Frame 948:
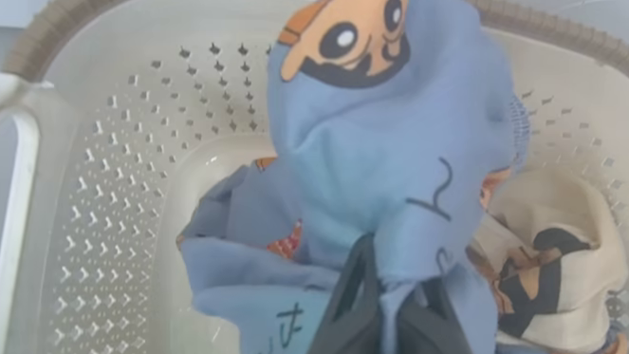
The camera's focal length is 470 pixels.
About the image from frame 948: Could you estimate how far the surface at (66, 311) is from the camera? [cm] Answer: 19.4 cm
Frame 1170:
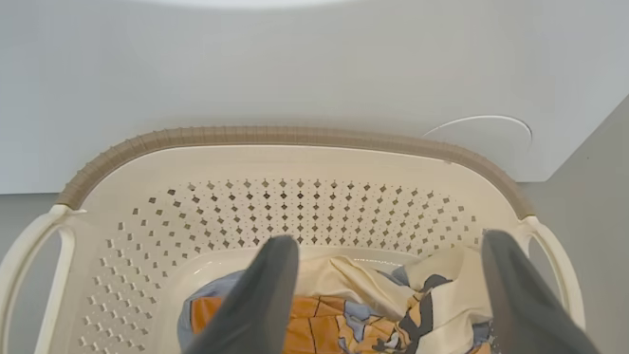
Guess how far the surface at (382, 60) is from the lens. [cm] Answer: 26.4 cm
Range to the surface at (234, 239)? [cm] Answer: 37.4 cm
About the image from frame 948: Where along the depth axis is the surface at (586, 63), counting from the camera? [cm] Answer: 18.7 cm
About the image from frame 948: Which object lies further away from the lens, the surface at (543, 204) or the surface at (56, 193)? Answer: The surface at (543, 204)
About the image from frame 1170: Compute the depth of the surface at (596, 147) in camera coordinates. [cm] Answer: 44.7 cm
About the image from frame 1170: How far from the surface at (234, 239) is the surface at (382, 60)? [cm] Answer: 18.6 cm
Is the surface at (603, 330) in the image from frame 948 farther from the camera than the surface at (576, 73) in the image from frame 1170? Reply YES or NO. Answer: NO
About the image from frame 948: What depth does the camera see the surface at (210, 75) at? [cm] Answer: 22.2 cm
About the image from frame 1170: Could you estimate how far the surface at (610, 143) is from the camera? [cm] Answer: 45.0 cm
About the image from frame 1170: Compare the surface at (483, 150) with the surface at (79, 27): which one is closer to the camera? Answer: The surface at (79, 27)
